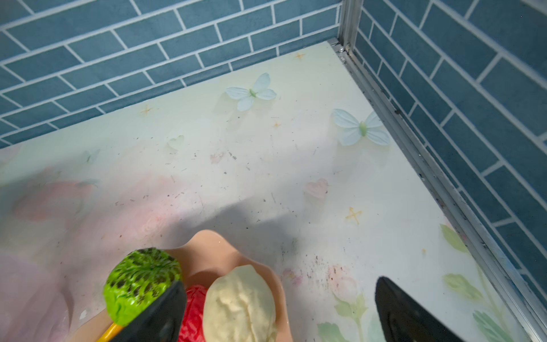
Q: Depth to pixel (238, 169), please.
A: 348 millimetres
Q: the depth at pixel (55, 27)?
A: 351 millimetres
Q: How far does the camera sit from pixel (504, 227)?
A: 269 millimetres
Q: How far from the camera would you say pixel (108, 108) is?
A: 493 millimetres
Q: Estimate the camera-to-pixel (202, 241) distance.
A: 241 millimetres
